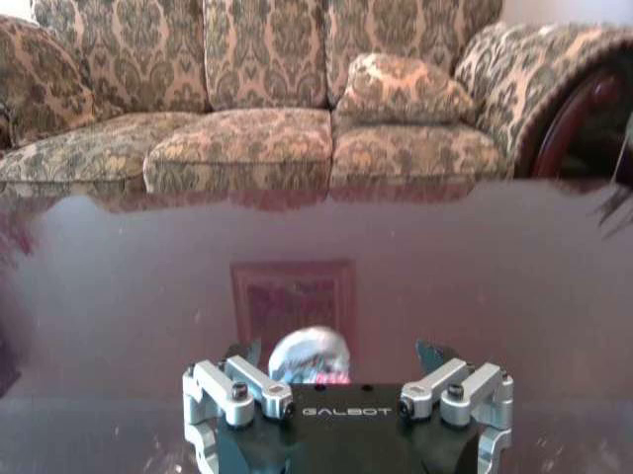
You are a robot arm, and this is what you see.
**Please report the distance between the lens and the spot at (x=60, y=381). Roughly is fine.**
27cm

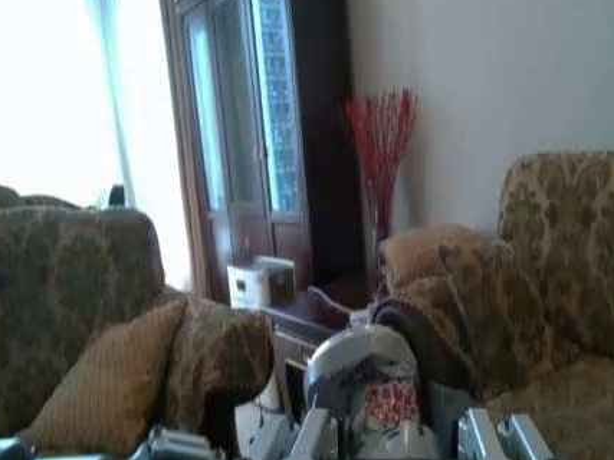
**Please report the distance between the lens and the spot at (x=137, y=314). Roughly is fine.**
189cm

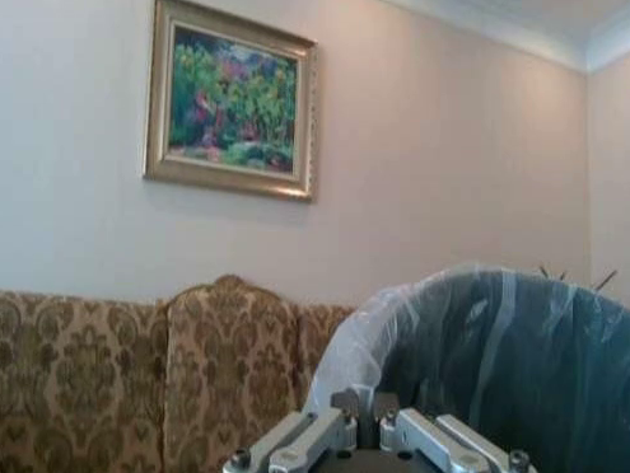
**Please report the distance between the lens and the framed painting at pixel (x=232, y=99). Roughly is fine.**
206cm

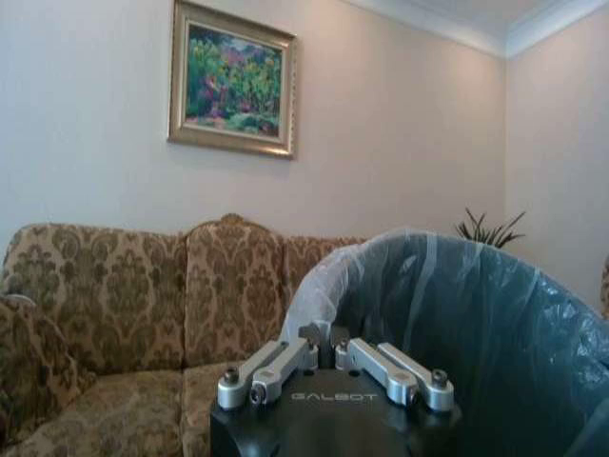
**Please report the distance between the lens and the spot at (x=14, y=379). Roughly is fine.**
93cm

